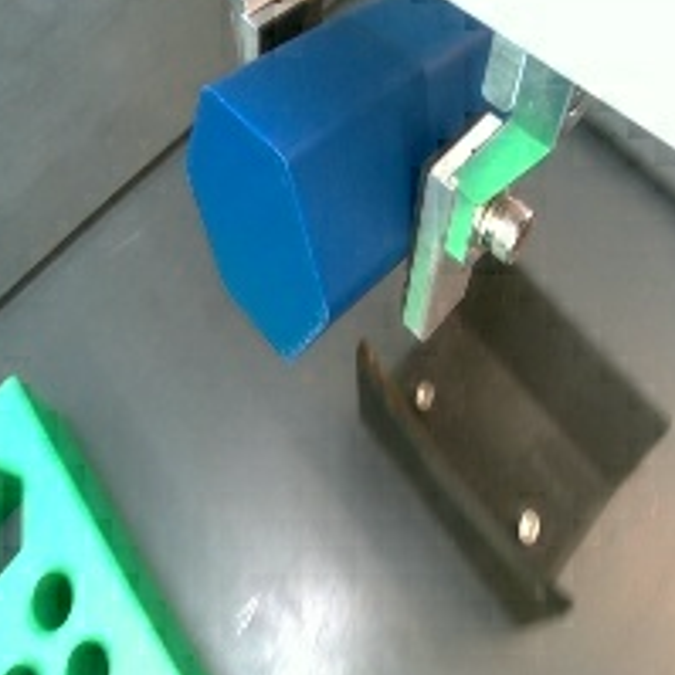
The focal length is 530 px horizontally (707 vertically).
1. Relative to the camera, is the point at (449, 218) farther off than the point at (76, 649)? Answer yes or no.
No
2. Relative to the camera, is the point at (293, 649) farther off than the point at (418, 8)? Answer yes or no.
Yes
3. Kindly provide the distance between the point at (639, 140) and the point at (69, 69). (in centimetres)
38.0
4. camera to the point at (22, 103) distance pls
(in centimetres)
33.7
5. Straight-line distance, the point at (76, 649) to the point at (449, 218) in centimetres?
22.9
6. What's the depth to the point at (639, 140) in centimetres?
35.4
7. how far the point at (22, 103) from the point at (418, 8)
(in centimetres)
30.5
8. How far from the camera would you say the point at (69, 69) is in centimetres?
34.6
